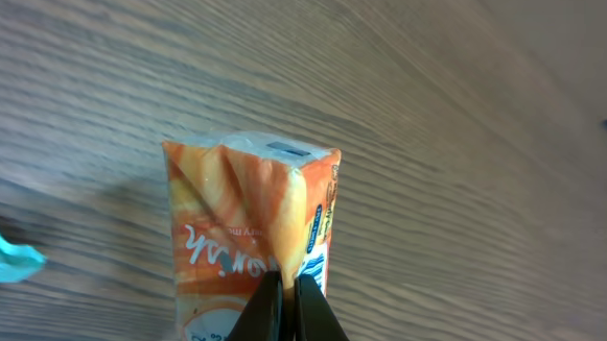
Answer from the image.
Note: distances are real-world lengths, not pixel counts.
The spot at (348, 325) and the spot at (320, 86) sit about 7.5 inches from each other.
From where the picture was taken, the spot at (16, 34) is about 6.7 inches away.
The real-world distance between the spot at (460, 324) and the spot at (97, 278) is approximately 12.6 inches.
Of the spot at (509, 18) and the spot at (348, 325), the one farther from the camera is the spot at (509, 18).
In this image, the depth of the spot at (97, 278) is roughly 7.0 inches.
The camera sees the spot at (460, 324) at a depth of 13.2 inches.
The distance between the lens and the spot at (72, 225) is 6.8 inches.
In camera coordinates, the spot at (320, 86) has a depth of 10.9 inches.
